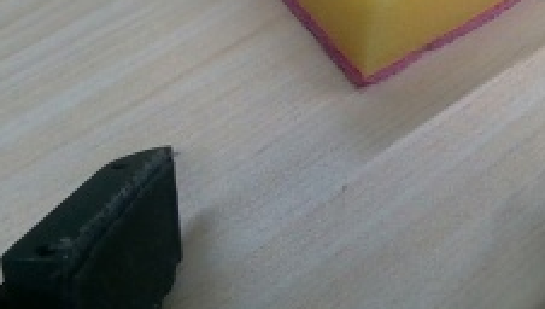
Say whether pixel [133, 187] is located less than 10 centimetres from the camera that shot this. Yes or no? yes
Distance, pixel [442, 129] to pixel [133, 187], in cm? The distance is about 6.8 centimetres.
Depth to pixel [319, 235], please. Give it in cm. It's roughly 10.6 centimetres from the lens.
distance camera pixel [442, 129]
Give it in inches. That's 4.5 inches.
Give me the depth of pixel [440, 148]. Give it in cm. Close to 11.2 centimetres.
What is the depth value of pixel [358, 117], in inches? I'd estimate 4.6 inches.
